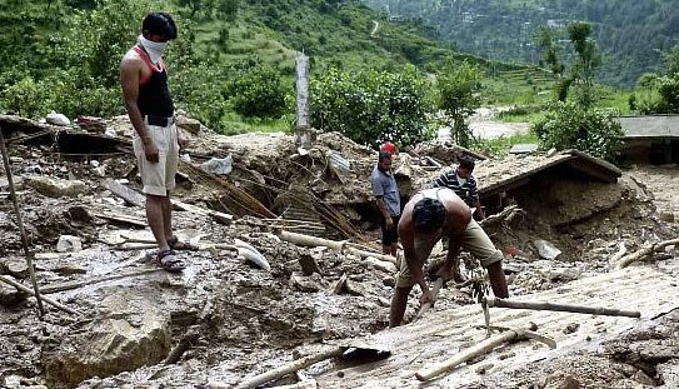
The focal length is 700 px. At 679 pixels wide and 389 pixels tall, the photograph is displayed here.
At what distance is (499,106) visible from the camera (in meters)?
43.5

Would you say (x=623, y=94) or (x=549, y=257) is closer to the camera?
(x=549, y=257)

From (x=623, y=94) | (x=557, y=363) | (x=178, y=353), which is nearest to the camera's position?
(x=557, y=363)

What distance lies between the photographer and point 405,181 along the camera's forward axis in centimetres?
1058

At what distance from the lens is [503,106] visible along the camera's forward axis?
4340cm

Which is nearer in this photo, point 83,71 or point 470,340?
point 470,340

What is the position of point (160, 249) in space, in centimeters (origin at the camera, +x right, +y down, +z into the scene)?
(-134, 41, 533)

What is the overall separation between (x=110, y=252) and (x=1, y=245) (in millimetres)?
787

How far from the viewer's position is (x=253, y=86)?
31.0 metres

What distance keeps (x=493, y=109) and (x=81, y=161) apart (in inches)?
1406

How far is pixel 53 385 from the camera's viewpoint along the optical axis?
4.17m

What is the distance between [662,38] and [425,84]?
60.2 meters

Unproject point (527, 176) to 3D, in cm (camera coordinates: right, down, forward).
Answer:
(290, -27, 1079)

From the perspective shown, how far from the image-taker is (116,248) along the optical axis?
582cm

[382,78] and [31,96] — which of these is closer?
[382,78]

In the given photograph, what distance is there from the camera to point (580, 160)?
37.0 feet

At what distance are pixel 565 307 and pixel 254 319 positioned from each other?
2270 millimetres

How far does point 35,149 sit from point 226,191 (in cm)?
218

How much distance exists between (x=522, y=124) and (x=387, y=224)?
86.2 feet

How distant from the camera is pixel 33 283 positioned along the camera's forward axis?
14.8 feet

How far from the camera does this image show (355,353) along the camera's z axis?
416cm

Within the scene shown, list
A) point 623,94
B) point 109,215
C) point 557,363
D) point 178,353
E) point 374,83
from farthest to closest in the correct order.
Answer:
point 623,94 > point 374,83 > point 109,215 > point 178,353 > point 557,363

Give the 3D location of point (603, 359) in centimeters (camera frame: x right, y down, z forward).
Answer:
(152, 95, 399)
